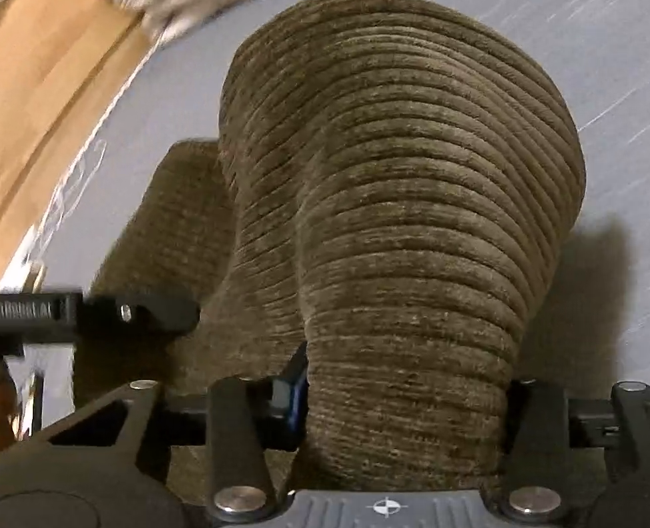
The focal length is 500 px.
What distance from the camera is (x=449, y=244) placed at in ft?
0.308

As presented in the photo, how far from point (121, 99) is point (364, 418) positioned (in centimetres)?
117.8

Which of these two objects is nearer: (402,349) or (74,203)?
(402,349)

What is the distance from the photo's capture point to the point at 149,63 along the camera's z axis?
110.7 cm

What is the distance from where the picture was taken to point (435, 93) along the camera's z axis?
99 mm

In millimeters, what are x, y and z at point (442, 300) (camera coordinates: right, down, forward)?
(22, 7, 92)

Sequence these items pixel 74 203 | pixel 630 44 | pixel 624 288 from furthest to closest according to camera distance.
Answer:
pixel 74 203 > pixel 630 44 > pixel 624 288

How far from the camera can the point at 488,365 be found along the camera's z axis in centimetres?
9.0

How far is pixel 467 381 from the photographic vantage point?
0.294ft

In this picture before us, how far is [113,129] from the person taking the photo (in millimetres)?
992

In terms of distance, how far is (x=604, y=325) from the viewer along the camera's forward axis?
0.212 meters

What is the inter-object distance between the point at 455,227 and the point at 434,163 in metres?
0.014

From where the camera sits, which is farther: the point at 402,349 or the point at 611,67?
the point at 611,67

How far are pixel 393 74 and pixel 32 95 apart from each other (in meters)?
1.127

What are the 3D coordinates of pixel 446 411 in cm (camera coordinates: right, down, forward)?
(2.2, 2.8, 8.9)

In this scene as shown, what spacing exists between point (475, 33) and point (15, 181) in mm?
1104

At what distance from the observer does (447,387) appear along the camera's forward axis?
8.9cm

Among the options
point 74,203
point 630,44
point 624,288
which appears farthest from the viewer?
point 74,203

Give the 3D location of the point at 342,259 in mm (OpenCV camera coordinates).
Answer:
(3, -1, 100)

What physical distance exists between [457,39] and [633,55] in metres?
0.261

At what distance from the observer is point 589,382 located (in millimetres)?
202

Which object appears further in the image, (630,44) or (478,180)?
(630,44)
